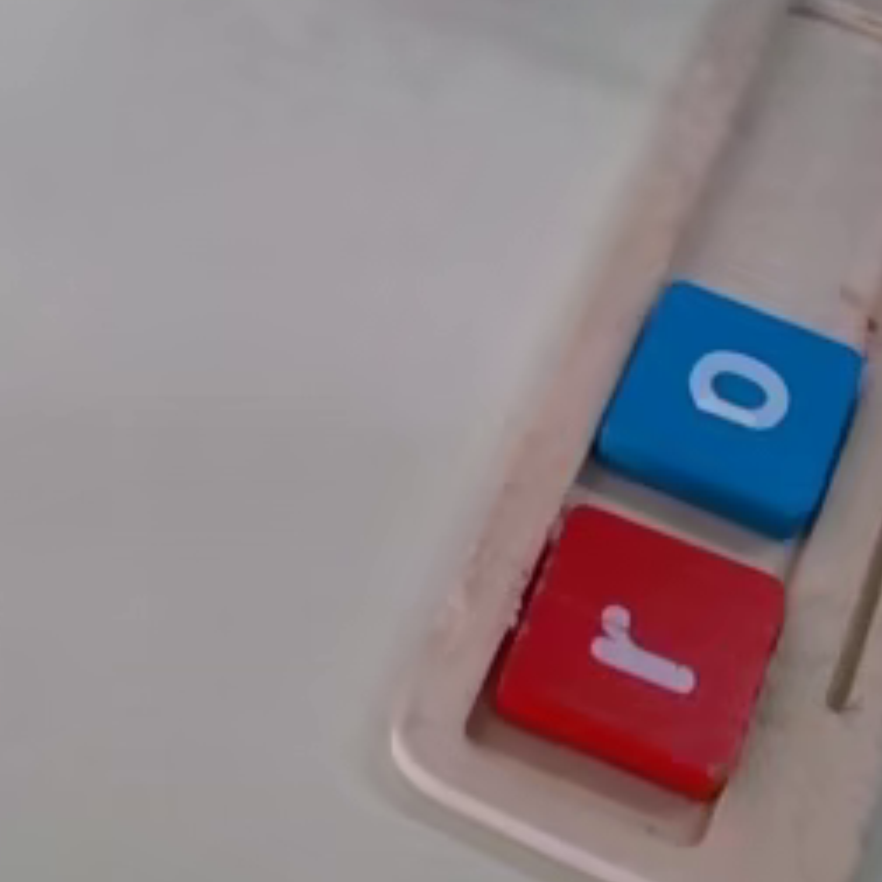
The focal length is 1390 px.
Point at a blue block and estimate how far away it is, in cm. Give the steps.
Location: (729, 414)
Edges: (630, 365), (839, 454)
Size in pixels = sqrt((839 - 630)**2 + (454 - 365)**2) = 227 px
Real size ~ 3.1 cm
Depth = focal length * real size / size in pixels = 1390 * 3.1 / 227 = 19.0 cm
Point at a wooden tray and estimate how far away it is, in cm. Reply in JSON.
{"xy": [845, 173], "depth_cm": 22.4}
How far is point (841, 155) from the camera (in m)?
0.226
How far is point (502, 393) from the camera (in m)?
0.201
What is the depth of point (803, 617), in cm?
18.4
